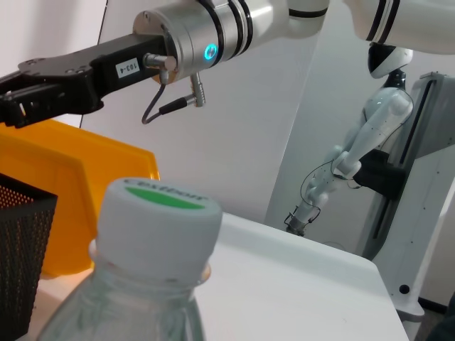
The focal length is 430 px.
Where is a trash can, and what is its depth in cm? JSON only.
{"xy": [92, 163], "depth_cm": 51.8}
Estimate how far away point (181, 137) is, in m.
0.838
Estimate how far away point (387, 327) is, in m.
0.507
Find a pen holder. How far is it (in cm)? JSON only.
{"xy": [18, 249], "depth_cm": 28.4}
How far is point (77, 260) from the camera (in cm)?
39.4
